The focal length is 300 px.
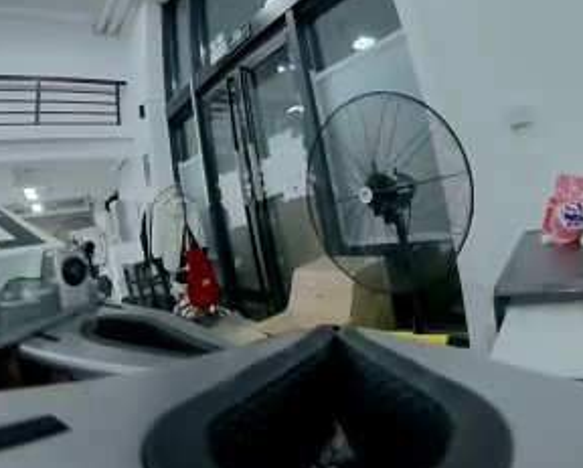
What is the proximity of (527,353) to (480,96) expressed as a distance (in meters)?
1.088

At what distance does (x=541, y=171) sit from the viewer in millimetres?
912

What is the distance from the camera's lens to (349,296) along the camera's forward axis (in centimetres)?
150.5

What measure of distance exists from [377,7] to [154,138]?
323.5 centimetres

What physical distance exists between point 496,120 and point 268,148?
187.9cm

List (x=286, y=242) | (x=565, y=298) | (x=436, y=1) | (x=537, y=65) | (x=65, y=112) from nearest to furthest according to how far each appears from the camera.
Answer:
(x=565, y=298) → (x=537, y=65) → (x=436, y=1) → (x=286, y=242) → (x=65, y=112)

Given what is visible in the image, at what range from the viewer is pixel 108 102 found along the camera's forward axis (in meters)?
4.306

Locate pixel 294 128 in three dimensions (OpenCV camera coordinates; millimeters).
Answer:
(12, -804, 2256)

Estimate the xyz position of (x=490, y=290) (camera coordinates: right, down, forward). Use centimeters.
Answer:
(84.2, 27.1, 115.9)

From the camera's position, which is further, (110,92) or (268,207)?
(110,92)

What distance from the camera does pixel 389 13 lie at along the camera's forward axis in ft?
5.084

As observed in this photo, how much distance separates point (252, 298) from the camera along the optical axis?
3092 mm

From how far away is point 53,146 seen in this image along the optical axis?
12.934ft

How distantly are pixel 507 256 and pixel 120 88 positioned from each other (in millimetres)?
5537

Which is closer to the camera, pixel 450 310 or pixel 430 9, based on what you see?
pixel 430 9

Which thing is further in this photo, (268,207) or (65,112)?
(65,112)

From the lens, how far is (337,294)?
5.147 ft

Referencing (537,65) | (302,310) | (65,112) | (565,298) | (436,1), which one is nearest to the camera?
(565,298)

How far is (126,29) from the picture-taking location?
421.0 centimetres

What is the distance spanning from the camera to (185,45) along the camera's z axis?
11.406 feet

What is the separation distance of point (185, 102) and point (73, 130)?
211.2 centimetres

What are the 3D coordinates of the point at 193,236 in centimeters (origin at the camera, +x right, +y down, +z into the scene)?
(-102.9, 3.5, 321.4)

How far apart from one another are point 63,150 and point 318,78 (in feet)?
13.596
